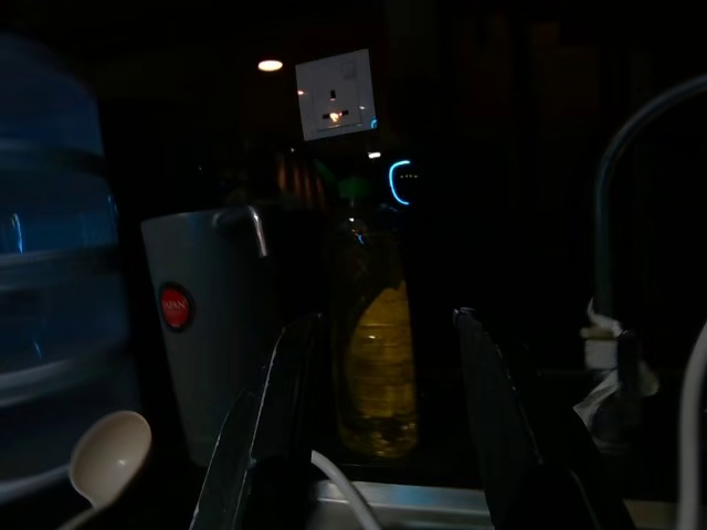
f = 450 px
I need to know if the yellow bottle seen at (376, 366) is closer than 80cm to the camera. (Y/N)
Y
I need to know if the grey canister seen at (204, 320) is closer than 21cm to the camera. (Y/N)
N
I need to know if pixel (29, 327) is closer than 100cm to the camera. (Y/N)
Y
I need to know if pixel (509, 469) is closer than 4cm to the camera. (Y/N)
N
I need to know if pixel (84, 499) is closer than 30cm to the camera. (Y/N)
N
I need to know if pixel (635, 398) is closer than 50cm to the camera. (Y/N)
Y
